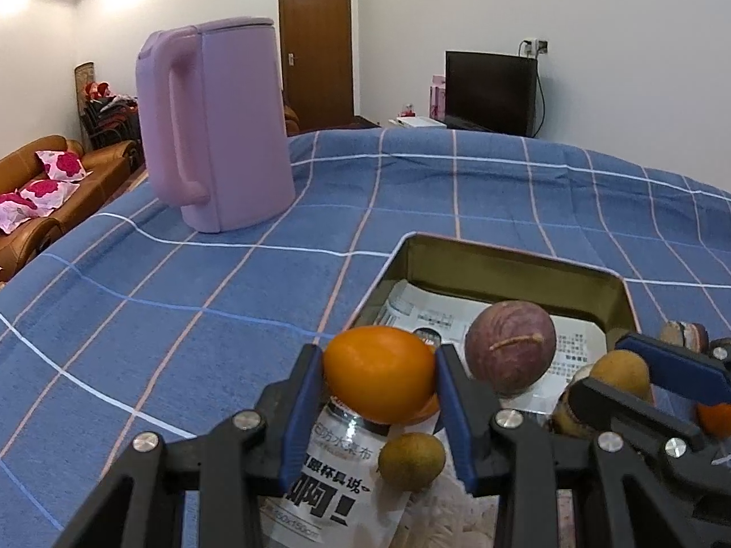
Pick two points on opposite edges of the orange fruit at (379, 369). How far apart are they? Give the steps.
True span ≈ 3.3 cm
Edge pixels: (379, 325), (379, 423)
Span in pixels = 423 - 325 = 98 px
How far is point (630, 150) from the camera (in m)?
1.046
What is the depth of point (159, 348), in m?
0.192
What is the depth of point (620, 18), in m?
0.841
